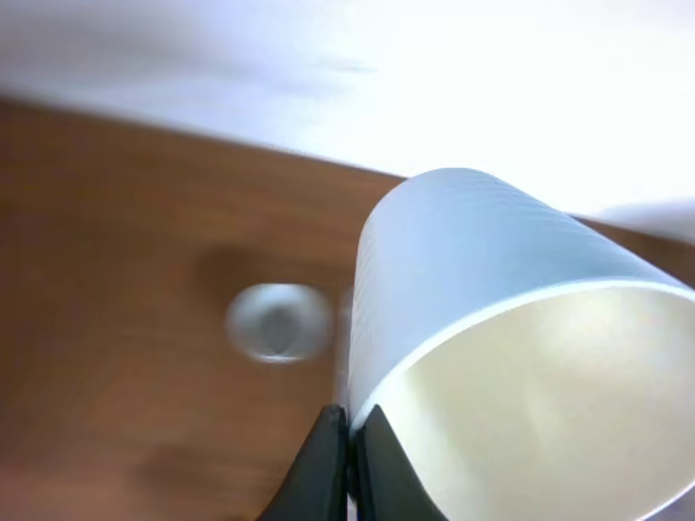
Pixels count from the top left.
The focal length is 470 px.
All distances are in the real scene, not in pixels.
what is distance between point x=99, y=440 and point x=230, y=26
Reply in plain English. Roughly 437mm in a straight line.
Tell me how far into the scene point x=663, y=262 sits, measured from the camera. Reply in plain English. Close to 665mm.
Could you check if point x=475, y=87 is closer to the camera than 800mm? True or false? True.
Can you tell how far point x=265, y=51 is from the camera? Reply in plain English. The depth is 501mm.
Let me know the depth of point x=41, y=223. Reply in plain English. Somewhere near 537mm.
Depth estimate for point x=99, y=440, please. Reply in plain English. Around 467mm.
Report the depth value at point x=230, y=26. Reply in plain English. About 480mm from the camera.
distance camera point x=559, y=83
Reply in plain English. 467mm.
